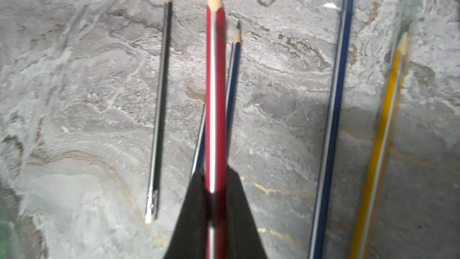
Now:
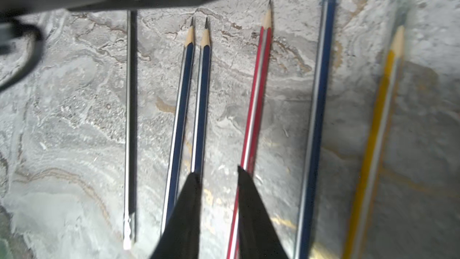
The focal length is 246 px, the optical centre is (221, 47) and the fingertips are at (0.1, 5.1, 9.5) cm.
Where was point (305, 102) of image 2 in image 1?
[324, 92]
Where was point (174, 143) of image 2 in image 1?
[203, 125]
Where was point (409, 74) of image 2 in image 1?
[411, 71]
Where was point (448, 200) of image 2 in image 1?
[446, 172]
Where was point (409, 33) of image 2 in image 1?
[412, 40]
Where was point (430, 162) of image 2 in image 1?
[430, 142]
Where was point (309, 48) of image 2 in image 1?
[329, 48]
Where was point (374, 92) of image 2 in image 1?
[383, 84]
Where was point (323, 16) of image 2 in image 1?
[342, 23]
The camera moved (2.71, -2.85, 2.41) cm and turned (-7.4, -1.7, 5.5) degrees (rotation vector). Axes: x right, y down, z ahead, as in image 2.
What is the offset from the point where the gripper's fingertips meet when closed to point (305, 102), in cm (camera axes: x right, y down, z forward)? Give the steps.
In image 1: (324, 92)
Lens distortion: small
With the camera's turn undone = (324, 92) rotated by (7.4, 1.7, -5.5) degrees = (334, 50)
Parallax in y = 50 - 102 = -52 px
Pixels from centre = 50 - 47 = 3 px
Depth = (focal length · move down - pixels from centre · move ahead) / parallax = (246 · (-2.85) - 3 · 2.41) / (-52) = (-701.1 - 7.23) / (-52) = -708.33 / (-52) = 13.6 cm
Right of the camera ≈ 4.6 cm
Down from the camera ≈ 2.8 cm
Offset = (right, down, depth) - fingertips = (4.6, 2.8, 13.6) - (0.1, 5.1, 9.5) = (4.5, -2.3, 4.1) cm
Is that point where the fingertips would close? no
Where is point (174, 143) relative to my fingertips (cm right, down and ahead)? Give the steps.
In image 1: (203, 125)
Lens distortion: small
With the camera's turn undone = (203, 125) rotated by (7.4, 1.7, -5.5) degrees = (217, 92)
Parallax in y = 92 - 143 = -51 px
Pixels from centre = 92 - 47 = 45 px
Depth = (focal length · move down - pixels from centre · move ahead) / parallax = (246 · (-2.85) - 45 · 2.41) / (-51) = (-701.1 - 108.45) / (-51) = -809.55 / (-51) = 15.9 cm
Right of the camera ≈ -3.0 cm
Down from the camera ≈ 5.8 cm
Offset = (right, down, depth) - fingertips = (-3.0, 5.8, 15.9) - (0.1, 5.1, 9.5) = (-3.1, 0.7, 6.4) cm
Is that point where the fingertips would close? no
